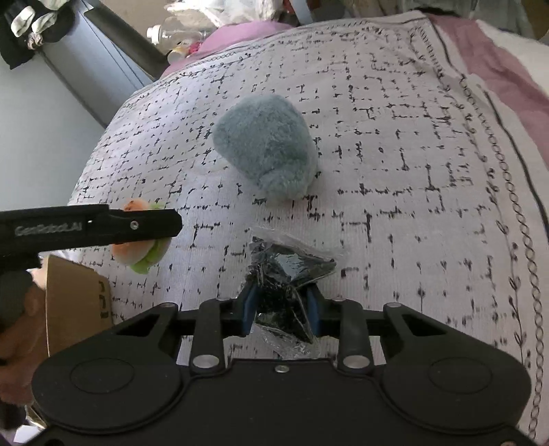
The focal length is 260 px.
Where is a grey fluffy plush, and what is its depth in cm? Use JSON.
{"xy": [261, 135], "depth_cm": 17.6}
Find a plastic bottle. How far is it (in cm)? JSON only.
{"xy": [168, 34], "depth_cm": 57.0}
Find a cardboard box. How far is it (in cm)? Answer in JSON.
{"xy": [79, 310], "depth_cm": 20.1}
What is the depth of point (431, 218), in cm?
17.6
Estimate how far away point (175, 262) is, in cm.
23.7
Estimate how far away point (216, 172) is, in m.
0.27
